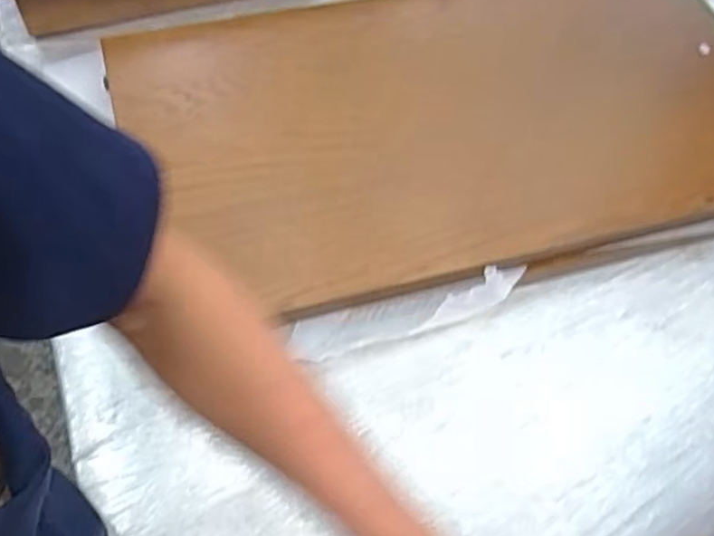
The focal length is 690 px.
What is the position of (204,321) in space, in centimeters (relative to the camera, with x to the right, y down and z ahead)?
(-8.0, 2.8, 35.8)

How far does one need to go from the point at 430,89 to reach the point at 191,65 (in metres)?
0.269

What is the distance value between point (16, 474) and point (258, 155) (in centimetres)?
48.8

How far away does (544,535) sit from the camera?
576mm

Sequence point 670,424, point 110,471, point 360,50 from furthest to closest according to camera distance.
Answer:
point 360,50
point 670,424
point 110,471

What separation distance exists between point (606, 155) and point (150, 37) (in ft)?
1.728

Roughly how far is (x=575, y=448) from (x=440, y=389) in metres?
0.129

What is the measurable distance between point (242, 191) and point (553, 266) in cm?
31.9

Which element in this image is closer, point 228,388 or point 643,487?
point 228,388

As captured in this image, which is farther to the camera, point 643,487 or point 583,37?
point 583,37

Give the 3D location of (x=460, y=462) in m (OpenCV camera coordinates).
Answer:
(0.090, 0.171, 0.609)

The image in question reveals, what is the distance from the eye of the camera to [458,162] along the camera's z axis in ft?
2.380

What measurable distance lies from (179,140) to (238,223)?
4.81 inches

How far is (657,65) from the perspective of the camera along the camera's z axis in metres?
0.838

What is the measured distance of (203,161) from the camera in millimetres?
693

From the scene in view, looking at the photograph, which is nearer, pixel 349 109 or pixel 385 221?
pixel 385 221

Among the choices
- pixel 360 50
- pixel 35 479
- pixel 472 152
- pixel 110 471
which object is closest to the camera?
pixel 35 479

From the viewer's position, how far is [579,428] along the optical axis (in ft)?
2.068

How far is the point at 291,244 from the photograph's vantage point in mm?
649

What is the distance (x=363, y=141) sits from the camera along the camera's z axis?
0.727 metres

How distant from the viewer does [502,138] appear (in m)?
0.746

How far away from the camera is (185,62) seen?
0.777 metres

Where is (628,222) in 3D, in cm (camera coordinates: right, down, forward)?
(26.6, -4.5, 69.3)
